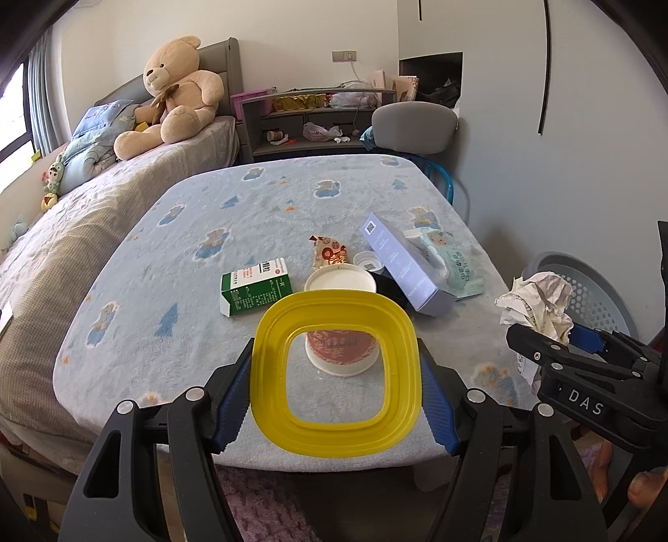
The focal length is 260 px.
How much distance lies between the red paper cup at (342,349) and the blanket-covered table at (259,209), point to point? Reply in plain English. -> ~33.8 cm
For the spot at (388,409) and the blanket-covered table at (259,209), which is farther from the camera? Reply in plain English. -> It would be the blanket-covered table at (259,209).
I need to know: is the spot at (352,280) over 40 cm from the camera? -> nope
